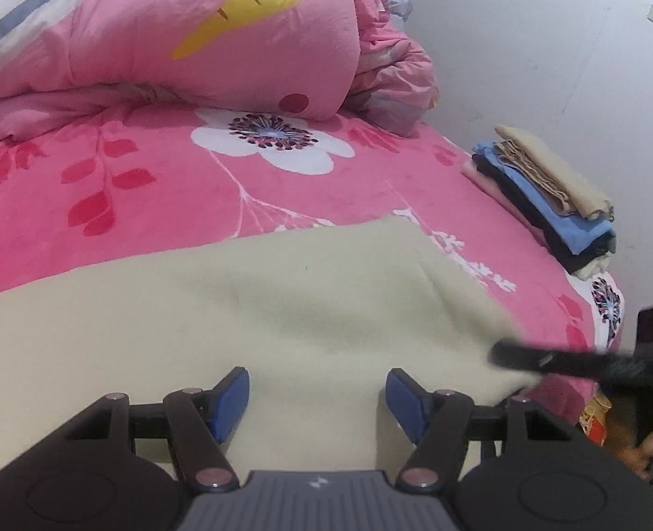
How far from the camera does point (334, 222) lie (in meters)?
0.36

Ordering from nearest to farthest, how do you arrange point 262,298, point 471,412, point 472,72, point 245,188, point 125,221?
1. point 471,412
2. point 262,298
3. point 125,221
4. point 245,188
5. point 472,72

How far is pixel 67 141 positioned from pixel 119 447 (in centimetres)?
46.4

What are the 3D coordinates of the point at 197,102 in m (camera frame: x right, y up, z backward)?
(-0.198, 0.259, -0.479)

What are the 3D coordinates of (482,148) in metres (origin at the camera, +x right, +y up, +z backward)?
(0.293, 0.226, -0.588)

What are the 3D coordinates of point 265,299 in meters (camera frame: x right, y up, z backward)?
(-0.034, -0.019, -0.189)

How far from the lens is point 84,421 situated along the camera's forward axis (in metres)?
0.07

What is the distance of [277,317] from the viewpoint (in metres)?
0.18

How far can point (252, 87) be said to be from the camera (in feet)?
1.54

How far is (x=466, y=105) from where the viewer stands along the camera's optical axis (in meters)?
1.43

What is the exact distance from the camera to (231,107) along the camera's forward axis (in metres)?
0.50

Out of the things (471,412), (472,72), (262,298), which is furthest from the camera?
(472,72)

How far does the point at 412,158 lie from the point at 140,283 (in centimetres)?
52.5

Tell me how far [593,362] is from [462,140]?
1564mm

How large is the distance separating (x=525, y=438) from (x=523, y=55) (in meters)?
1.65

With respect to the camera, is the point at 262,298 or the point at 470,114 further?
the point at 470,114

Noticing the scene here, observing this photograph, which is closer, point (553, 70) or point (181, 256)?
point (181, 256)

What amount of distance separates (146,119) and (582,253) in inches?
27.27

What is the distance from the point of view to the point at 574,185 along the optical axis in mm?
457

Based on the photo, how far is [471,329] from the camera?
20.3 cm

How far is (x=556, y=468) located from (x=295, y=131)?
1.805 feet

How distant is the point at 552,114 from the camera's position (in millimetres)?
1119

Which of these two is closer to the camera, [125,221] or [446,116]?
[125,221]
